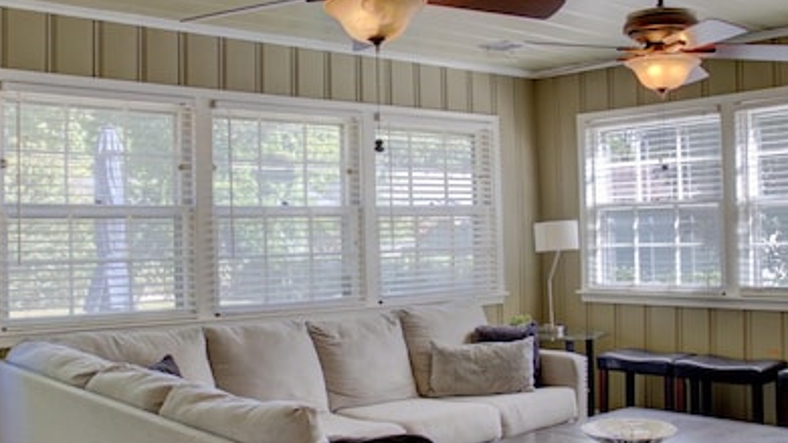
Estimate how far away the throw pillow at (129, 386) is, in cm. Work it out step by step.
Edge pixels: (85, 388), (185, 381)
Actual span: about 32.4 cm
Apparent span = sqrt((185 - 85)^2 + (388 - 381)^2) = 100 px
Focal length: about 900 px
Distance from the camera = focal length * actual span / apparent span = 900 * 32.4 / 100 = 291.6 cm
